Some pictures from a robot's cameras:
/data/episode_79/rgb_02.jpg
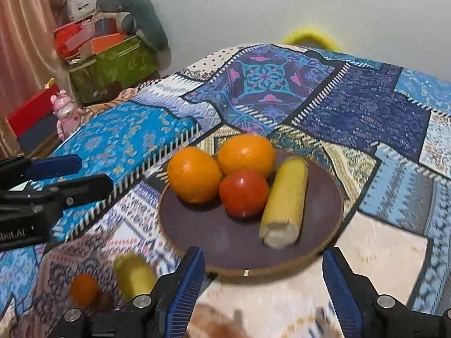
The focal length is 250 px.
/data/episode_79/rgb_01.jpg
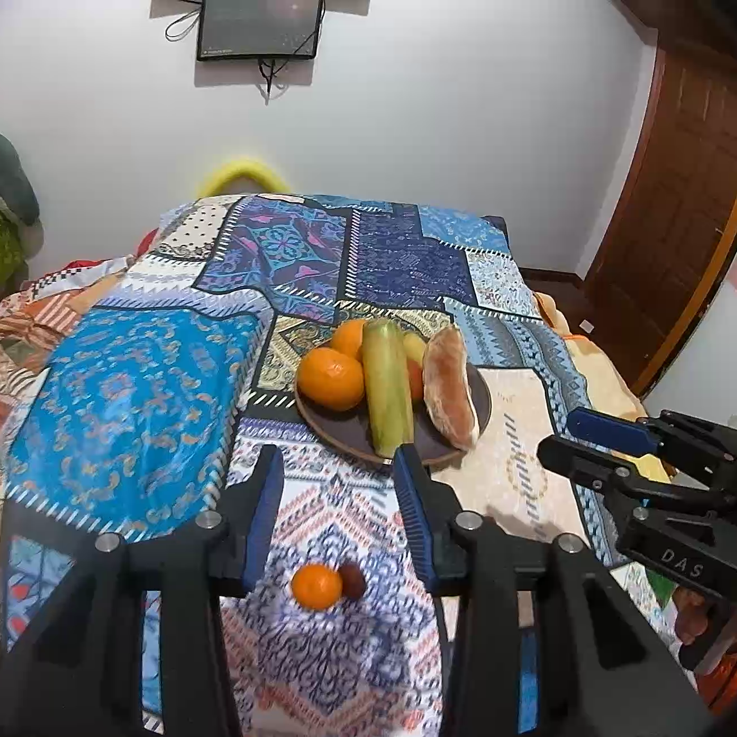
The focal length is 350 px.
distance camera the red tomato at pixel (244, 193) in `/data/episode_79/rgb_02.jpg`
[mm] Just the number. 232
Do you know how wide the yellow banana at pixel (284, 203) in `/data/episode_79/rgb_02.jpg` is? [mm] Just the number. 35
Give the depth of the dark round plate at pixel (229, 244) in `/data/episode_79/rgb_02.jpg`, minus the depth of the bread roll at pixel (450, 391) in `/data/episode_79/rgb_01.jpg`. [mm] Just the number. -54
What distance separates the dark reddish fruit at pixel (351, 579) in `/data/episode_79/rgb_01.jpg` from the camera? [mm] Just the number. 206
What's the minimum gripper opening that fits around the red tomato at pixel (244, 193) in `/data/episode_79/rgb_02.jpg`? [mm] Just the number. 49
